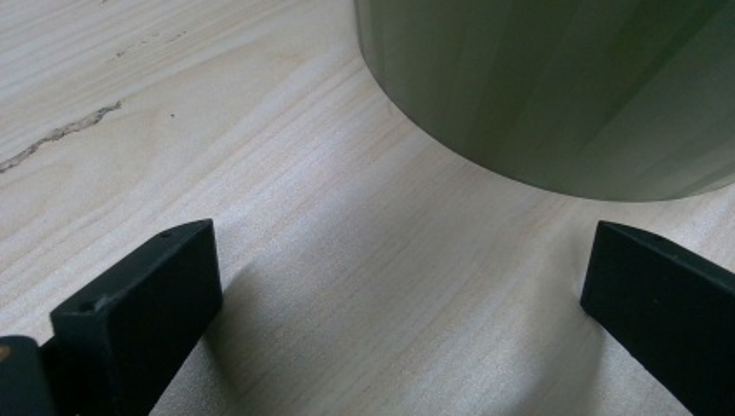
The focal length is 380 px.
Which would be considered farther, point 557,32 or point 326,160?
point 326,160

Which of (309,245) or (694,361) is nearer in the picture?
(694,361)

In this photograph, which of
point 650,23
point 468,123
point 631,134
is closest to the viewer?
point 650,23

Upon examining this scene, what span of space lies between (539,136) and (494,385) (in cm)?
6.0

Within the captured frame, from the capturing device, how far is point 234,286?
0.10m

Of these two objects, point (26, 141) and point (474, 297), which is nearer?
point (474, 297)

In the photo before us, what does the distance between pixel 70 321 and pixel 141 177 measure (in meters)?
0.07

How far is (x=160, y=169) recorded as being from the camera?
113 mm

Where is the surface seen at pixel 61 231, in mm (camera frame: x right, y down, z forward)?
(-85, 7, 104)

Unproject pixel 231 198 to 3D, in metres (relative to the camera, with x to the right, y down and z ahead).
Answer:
(-0.039, -0.003, 0.109)

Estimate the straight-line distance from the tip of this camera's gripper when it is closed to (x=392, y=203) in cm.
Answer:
0.9

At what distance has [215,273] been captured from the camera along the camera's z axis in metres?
0.08

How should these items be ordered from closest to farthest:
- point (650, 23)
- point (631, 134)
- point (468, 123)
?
point (650, 23), point (631, 134), point (468, 123)

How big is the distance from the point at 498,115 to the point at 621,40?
3.1cm

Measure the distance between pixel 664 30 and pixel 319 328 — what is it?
0.09m

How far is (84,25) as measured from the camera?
143 millimetres

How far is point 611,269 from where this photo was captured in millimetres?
79

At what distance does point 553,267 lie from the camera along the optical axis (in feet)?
0.33

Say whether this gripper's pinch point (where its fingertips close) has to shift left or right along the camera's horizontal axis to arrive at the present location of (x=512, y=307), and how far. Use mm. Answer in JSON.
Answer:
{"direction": "right", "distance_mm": 27}

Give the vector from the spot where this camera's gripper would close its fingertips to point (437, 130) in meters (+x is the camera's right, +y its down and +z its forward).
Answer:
(0.011, -0.030, 0.002)

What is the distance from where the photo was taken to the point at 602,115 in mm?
78

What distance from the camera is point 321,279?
9.8 cm

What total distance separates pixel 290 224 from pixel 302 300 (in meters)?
0.02

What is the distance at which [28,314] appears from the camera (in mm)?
94

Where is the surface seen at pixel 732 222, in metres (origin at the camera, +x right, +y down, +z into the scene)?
(0.104, 0.004, 0.106)

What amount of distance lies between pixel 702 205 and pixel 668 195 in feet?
0.04

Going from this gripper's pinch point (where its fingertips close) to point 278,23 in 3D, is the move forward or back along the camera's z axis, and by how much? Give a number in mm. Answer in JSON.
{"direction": "forward", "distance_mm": 31}
